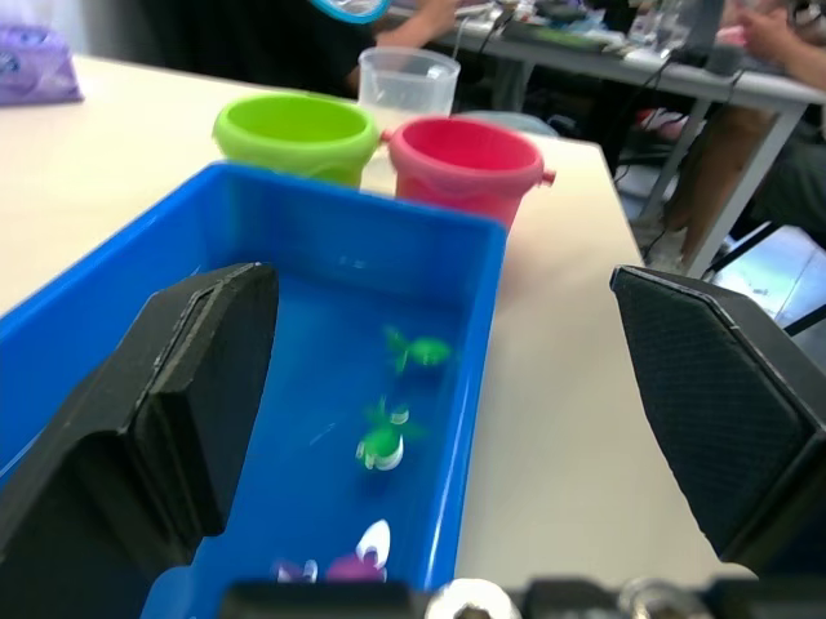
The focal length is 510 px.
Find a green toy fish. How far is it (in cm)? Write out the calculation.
Position in the image: (426, 351)
Endpoints: (393, 350), (442, 340)
Apparent size = √((442 - 393)² + (350 - 340)²) = 50 px
True size ≈ 3.0 cm
Depth = focal length · true size / apparent size = 510 · 3.0 / 50 = 30.6 cm
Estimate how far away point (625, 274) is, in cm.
9.5
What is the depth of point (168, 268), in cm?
29.2
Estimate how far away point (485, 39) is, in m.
1.14
